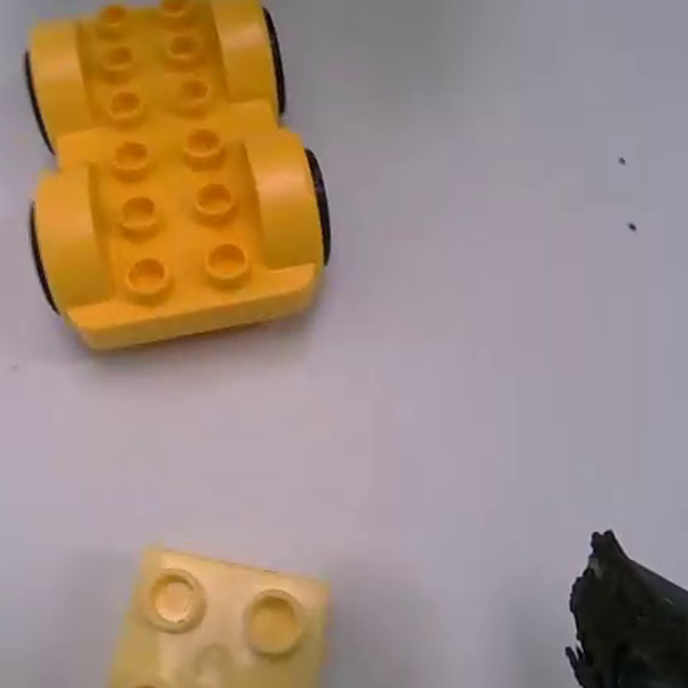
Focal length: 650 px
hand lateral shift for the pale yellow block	0.7 cm left
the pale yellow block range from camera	10.1 cm
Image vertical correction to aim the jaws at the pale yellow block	Down
